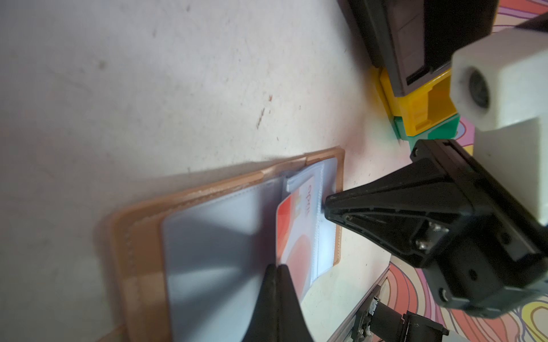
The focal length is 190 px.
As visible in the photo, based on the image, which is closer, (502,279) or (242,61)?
(242,61)

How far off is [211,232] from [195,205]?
0.044 feet

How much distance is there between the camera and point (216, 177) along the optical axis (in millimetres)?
79

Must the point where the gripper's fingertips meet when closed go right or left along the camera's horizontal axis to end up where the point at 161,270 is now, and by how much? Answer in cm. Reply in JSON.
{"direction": "left", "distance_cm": 3.9}

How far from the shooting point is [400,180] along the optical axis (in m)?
0.134

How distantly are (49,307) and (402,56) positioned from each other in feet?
0.682

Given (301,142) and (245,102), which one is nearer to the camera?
(245,102)

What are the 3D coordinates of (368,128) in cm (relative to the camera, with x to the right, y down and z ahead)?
(10.4, -4.1, 21.6)

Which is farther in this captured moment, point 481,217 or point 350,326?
point 350,326

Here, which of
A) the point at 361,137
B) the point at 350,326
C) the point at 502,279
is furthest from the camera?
the point at 350,326

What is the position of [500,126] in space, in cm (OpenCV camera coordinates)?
(9.7, -1.7, 8.2)

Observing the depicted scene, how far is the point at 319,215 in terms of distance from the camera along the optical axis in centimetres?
14.8

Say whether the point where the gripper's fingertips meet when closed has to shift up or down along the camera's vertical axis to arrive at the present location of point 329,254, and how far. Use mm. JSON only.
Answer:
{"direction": "down", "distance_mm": 27}

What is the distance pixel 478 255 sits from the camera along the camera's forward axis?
110mm

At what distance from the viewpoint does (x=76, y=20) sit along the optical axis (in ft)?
0.143

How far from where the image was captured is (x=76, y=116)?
4.6cm

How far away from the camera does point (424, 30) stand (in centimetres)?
12.9

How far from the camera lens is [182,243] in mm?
70

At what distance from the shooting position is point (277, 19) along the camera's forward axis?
85 millimetres

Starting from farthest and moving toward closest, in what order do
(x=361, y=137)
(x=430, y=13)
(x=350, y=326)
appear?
(x=350, y=326)
(x=361, y=137)
(x=430, y=13)

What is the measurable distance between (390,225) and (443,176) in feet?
0.161

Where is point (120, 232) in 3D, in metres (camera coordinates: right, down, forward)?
(-0.047, 0.018, 0.058)

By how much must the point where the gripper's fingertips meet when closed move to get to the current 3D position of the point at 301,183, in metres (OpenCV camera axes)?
(0.017, -0.042, 0.023)

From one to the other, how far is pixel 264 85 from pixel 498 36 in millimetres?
105

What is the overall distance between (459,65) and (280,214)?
11.2cm

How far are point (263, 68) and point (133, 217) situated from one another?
0.072 m

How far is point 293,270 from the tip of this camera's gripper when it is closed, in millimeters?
31
